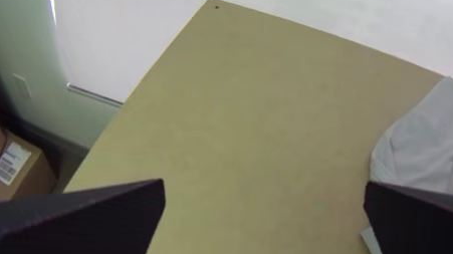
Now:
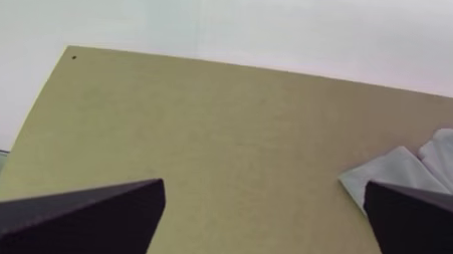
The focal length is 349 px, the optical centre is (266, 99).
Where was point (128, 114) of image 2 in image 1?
[268, 59]
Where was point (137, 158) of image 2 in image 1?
[276, 91]
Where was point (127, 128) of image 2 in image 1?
[268, 68]
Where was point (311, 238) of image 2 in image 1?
[414, 181]
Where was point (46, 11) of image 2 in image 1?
out of view
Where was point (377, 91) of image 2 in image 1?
out of view
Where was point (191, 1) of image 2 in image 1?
out of view
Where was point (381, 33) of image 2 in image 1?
out of view
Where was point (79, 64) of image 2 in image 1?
[222, 13]
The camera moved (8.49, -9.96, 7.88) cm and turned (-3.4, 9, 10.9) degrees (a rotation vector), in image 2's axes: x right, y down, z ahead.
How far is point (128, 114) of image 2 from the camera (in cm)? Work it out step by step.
In image 1: (268, 59)
Lens distortion: too large to triangulate
Estimated depth: about 41.1 cm
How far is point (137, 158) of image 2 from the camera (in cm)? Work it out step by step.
In image 1: (276, 91)
Lens distortion: too large to triangulate
Estimated depth: about 37.3 cm
